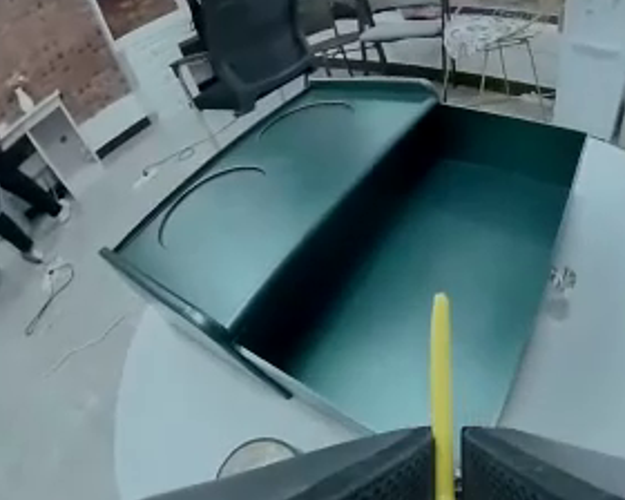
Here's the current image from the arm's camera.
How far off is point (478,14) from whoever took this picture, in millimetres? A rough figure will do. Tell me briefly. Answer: Somewhere near 1999 millimeters.
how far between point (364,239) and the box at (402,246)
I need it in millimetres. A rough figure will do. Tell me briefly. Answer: 29 millimeters or so.
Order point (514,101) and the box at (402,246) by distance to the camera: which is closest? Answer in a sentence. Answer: The box at (402,246) is closest.
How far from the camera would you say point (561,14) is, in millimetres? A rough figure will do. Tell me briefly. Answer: Close to 1517 millimeters.
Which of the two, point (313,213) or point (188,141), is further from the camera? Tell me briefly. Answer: point (188,141)
